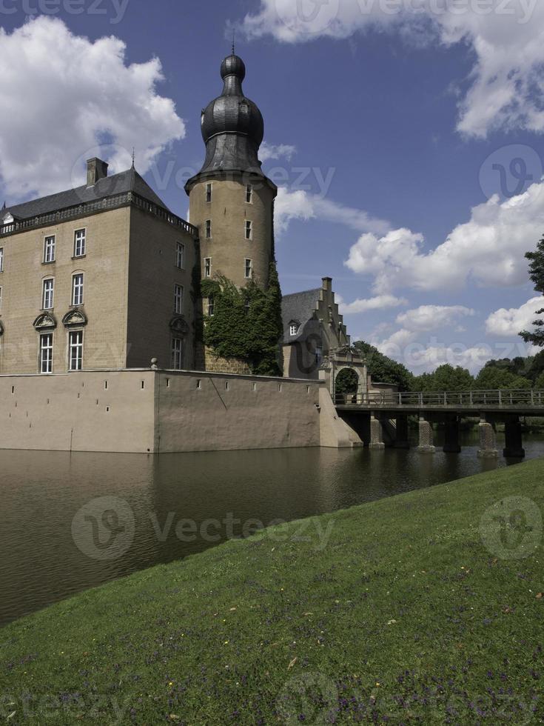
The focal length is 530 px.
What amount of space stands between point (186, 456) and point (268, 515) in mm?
15441

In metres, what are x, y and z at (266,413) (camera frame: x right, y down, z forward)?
(-0.40, 3.34, 35.47)

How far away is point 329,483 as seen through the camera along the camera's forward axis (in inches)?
789

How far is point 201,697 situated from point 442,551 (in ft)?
12.6

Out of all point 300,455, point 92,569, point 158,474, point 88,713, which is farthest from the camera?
point 300,455

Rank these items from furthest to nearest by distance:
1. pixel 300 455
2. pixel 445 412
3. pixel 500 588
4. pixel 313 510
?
pixel 445 412, pixel 300 455, pixel 313 510, pixel 500 588

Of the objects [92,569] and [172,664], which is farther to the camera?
[92,569]

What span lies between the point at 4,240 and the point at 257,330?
19.7 metres

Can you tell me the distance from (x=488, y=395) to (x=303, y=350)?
31.7m

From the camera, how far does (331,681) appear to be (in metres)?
4.62

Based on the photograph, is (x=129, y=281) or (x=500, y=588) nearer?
(x=500, y=588)

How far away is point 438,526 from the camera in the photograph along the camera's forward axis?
8516 mm

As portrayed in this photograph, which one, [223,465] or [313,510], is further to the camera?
[223,465]

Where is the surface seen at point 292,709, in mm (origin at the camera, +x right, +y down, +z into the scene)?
(172, 2865, 4391)

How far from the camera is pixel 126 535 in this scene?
39.4 ft

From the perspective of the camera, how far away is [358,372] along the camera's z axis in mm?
44531

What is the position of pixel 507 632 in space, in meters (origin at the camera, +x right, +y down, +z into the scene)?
(2.19, 2.51, 4.94)

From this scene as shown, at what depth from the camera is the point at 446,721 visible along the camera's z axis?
400 cm

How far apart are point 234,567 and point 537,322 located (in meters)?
31.5

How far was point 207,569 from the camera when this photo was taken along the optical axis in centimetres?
838

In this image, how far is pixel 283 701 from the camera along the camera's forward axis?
4.51m

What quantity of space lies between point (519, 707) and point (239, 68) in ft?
147

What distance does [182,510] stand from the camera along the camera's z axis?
575 inches
